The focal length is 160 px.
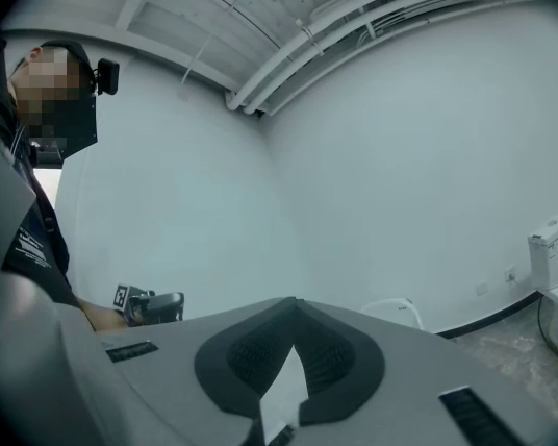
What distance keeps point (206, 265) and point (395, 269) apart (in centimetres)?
146.3

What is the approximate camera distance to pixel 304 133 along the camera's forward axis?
1.720 m

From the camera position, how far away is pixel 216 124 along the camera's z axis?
1362 millimetres

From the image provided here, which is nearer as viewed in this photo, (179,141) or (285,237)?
(179,141)

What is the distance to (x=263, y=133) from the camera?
206.1 cm

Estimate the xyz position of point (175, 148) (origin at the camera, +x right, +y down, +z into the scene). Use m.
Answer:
(-0.732, -0.507, 0.944)

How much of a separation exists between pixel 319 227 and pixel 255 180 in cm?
80.7

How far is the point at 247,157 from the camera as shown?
1.528 meters

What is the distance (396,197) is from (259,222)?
47.22 inches

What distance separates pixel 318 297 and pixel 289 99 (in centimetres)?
233.9

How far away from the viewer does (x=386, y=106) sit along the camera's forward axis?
43.38 inches

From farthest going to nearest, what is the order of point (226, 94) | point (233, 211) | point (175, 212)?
1. point (226, 94)
2. point (233, 211)
3. point (175, 212)

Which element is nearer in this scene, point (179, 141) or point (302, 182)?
point (179, 141)

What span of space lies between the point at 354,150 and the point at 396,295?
1445 millimetres

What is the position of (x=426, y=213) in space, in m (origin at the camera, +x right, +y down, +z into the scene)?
(1.207, -0.074, 0.975)

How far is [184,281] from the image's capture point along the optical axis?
70.9 centimetres

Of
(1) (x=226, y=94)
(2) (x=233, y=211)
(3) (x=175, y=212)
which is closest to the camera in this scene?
(3) (x=175, y=212)

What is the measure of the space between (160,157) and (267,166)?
44.55 inches

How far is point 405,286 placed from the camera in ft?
3.561

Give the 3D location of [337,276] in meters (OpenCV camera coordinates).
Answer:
(0.590, 0.553, 1.489)

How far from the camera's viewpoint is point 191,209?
89.2cm

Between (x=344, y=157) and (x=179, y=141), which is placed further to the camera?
(x=344, y=157)

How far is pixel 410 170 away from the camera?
3.407ft
